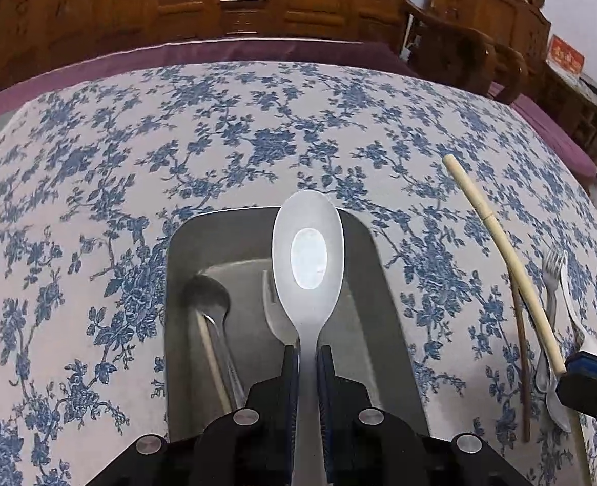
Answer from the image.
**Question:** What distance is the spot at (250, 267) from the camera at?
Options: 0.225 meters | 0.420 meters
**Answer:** 0.225 meters

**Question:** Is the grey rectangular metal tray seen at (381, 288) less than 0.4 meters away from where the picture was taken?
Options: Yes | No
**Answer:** Yes

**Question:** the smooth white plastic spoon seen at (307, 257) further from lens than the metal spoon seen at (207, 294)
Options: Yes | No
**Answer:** No

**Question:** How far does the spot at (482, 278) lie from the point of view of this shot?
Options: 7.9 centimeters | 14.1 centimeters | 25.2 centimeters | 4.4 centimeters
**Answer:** 25.2 centimeters

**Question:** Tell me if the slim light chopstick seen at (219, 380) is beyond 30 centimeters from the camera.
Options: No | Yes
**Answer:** No

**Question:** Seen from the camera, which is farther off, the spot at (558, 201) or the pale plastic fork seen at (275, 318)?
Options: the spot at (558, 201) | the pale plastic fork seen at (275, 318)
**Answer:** the spot at (558, 201)

